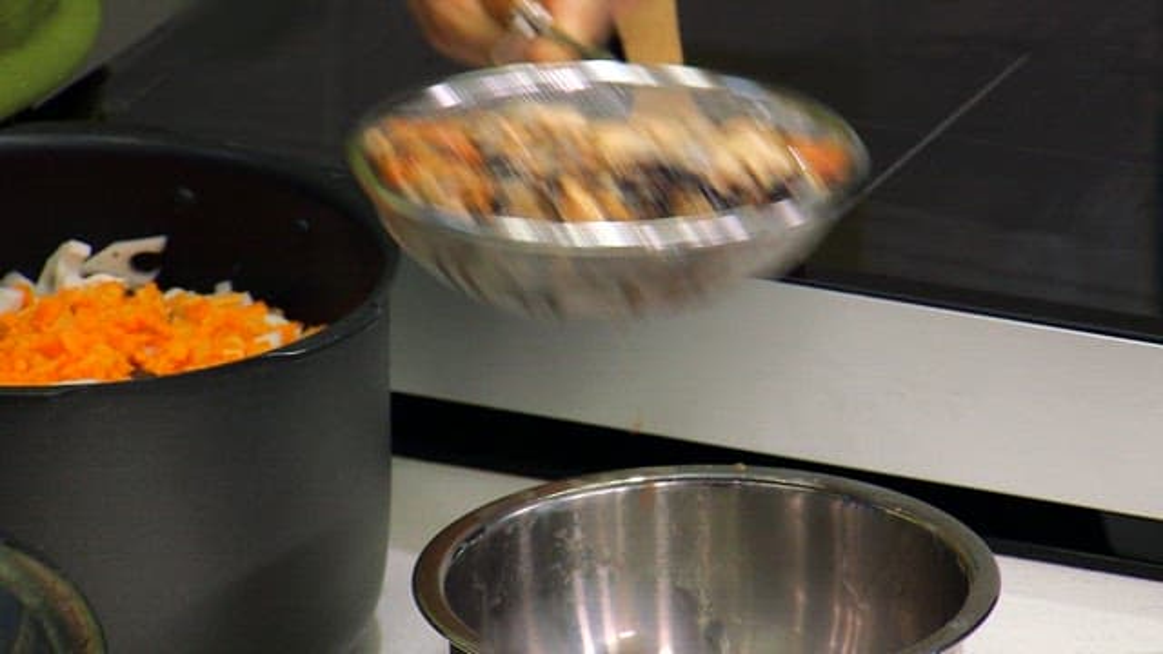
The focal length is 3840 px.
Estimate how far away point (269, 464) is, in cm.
172.9
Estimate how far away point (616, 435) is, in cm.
204.4
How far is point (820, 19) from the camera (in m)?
1.815
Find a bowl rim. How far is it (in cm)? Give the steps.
Location: (638, 227)
Edge pixels: (347, 162), (867, 173)
Span in pixels = √((867 − 347)² + (173 − 162)²) = 520 px
True span ≈ 22.0 cm
Distance = focal length × true span / span in pixels = 3840 × 22.0 / 520 = 162.5 cm
